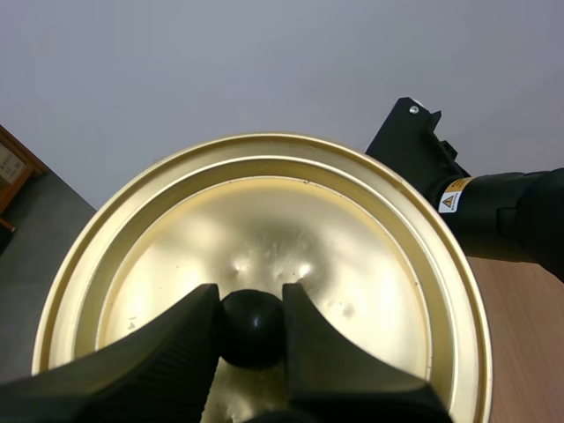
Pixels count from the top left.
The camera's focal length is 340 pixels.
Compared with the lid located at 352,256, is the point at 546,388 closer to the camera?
No
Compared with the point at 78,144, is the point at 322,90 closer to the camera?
Yes
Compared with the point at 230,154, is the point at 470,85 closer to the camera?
No
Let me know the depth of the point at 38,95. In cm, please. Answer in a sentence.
It's 40.5 centimetres away.
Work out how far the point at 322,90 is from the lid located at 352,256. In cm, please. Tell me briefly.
~29.5 centimetres
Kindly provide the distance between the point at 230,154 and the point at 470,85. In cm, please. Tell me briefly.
Close to 34.1 centimetres.
